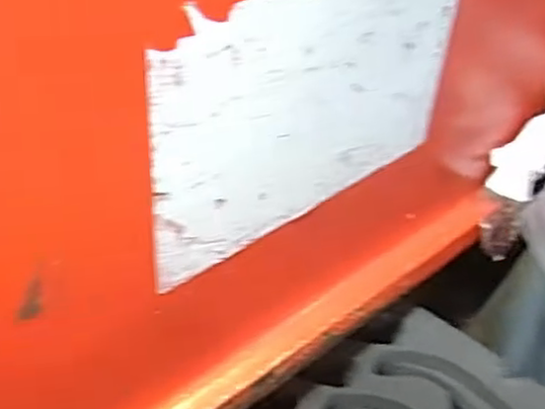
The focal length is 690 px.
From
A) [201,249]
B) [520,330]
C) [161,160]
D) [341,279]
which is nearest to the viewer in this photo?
[161,160]

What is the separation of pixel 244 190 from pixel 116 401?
0.150m

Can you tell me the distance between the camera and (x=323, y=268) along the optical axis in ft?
1.737

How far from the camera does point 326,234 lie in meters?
0.532

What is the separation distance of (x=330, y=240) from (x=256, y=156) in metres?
0.162

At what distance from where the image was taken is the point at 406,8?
42.6 centimetres

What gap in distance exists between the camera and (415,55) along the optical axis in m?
0.465

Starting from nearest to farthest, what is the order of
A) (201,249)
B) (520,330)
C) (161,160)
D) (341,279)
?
1. (161,160)
2. (201,249)
3. (341,279)
4. (520,330)

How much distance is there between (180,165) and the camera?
1.143 ft

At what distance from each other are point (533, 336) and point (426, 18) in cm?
32.2

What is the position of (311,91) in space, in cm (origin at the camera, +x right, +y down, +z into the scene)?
(2.1, -6.5, 40.0)

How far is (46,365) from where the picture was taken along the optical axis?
0.354 meters

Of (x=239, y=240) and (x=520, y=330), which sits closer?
(x=239, y=240)

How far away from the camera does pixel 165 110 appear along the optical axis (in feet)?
1.054

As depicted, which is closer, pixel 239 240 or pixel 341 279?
pixel 239 240

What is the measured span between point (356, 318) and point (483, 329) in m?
0.199

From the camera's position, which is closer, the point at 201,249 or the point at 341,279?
the point at 201,249

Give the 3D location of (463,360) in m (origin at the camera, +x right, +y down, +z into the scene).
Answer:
(0.151, 0.126, 0.598)

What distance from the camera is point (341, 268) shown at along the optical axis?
539mm

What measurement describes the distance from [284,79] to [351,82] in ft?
0.211

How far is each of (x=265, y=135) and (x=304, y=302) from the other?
6.52 inches

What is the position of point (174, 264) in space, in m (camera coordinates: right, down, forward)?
(-0.056, 0.033, 0.384)

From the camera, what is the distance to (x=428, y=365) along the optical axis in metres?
0.601
